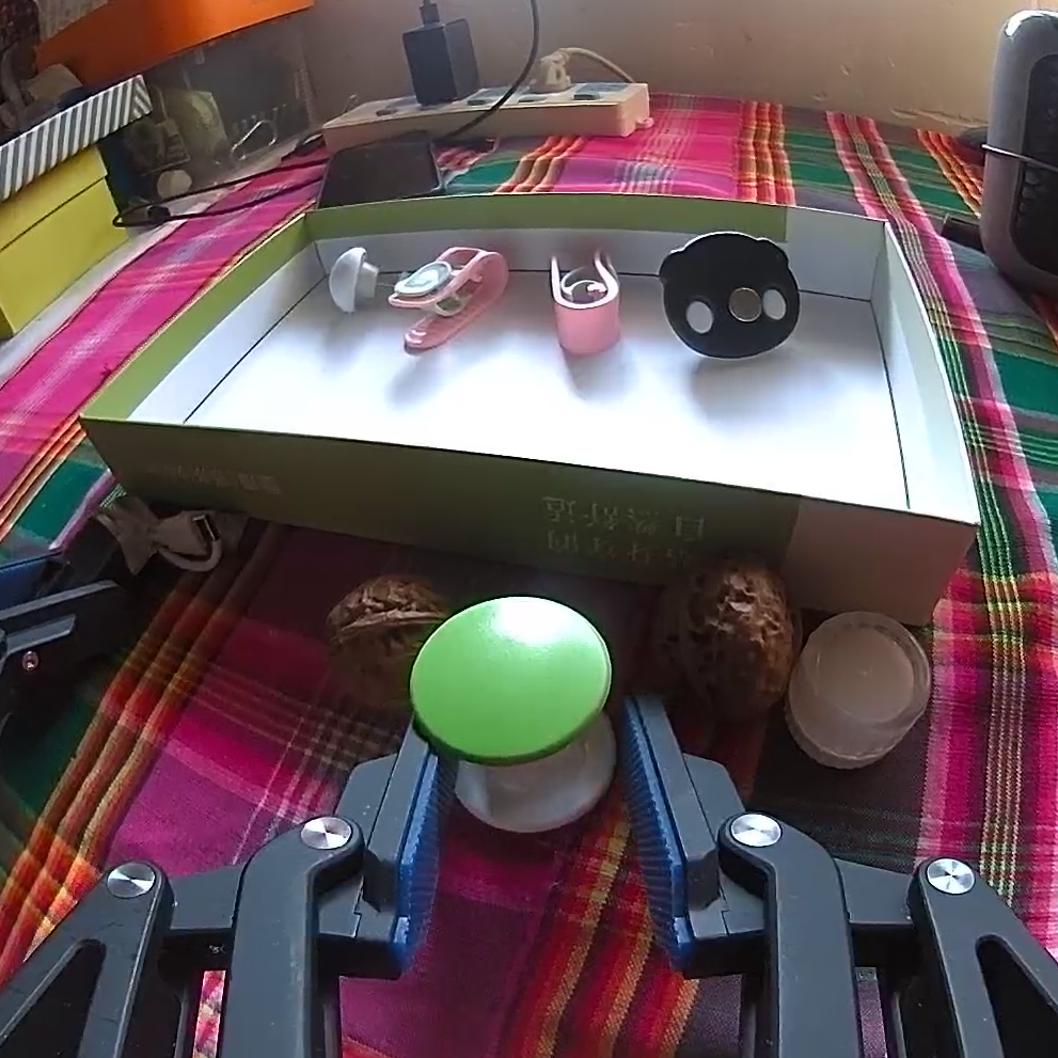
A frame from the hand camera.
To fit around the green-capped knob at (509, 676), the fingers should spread 3.2 cm.
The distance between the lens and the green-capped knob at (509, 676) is 10.3 cm.
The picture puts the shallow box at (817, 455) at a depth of 16.6 cm.
